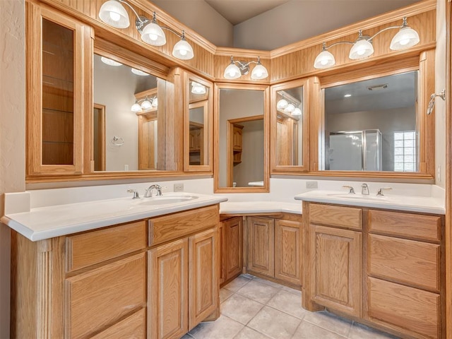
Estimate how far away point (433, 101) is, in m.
1.595
